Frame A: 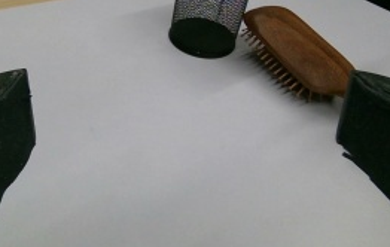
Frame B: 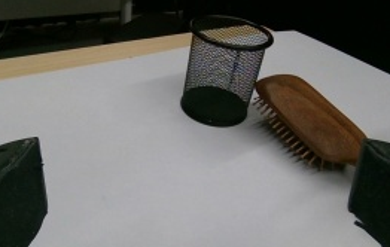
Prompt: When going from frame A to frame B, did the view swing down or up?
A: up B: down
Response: A

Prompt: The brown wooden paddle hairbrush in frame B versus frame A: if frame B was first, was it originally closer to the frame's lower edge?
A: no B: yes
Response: B

